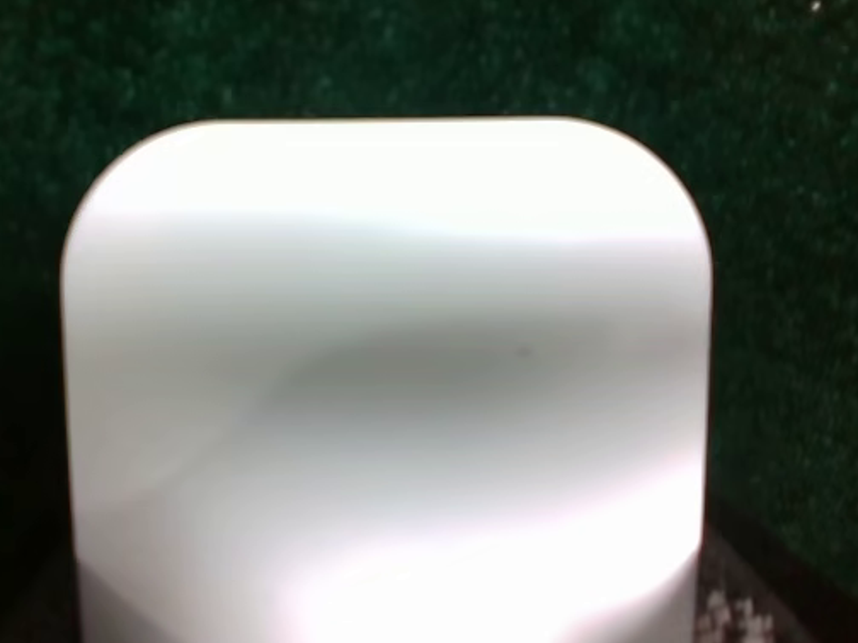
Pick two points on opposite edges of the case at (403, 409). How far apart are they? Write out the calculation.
Actual size ≈ 5.8 cm
Opposite edges: (67, 409), (707, 409)
Apparent size = 707 − 67 = 640 px
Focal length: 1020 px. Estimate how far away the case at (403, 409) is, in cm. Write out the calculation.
Distance from the camera = focal length × actual size ÷ apparent size = 1020 × 5.8 ÷ 640 = 9.2 cm
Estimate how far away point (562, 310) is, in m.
0.09
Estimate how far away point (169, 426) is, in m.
0.09
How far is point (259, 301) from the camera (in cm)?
9.0
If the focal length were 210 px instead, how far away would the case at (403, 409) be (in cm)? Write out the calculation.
Distance from the camera = focal length × actual size ÷ apparent size = 210 × 5.8 ÷ 640 = 1.9 cm
